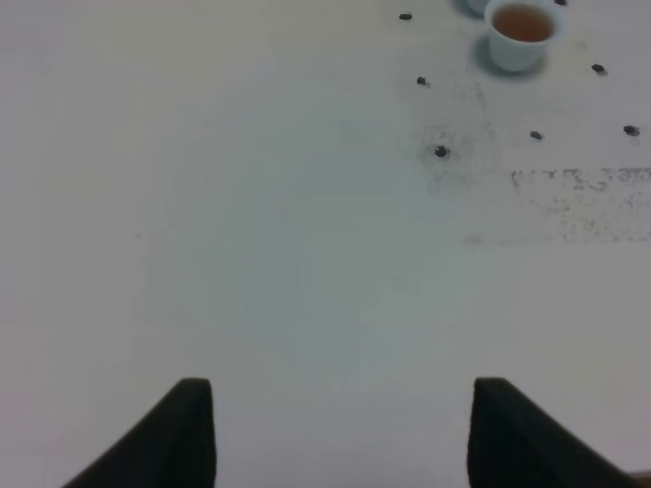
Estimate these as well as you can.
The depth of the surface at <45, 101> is 395 mm.
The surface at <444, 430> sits 277 mm from the camera.
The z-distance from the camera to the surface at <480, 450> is 105 mm.
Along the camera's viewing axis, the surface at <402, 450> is 273 mm out.
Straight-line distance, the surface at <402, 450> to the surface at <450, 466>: 21 mm.
